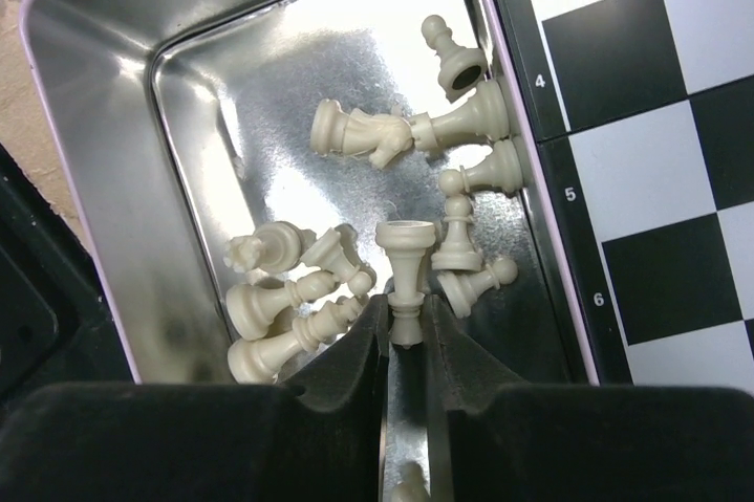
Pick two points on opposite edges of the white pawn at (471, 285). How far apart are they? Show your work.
Real size ≈ 2.4 cm
Opposite edges: (447, 298), (515, 263)
Apparent size = sqrt((515 - 447)^2 + (298 - 263)^2) = 76 px
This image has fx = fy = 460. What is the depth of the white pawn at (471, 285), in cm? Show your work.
Distance from the camera = focal length * real size / apparent size = 460 * 2.4 / 76 = 14.5 cm
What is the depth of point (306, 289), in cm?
15.0
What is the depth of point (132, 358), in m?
0.13
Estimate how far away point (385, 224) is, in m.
0.14
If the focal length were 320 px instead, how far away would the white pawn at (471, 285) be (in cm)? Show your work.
Distance from the camera = focal length * real size / apparent size = 320 * 2.4 / 76 = 10.1 cm
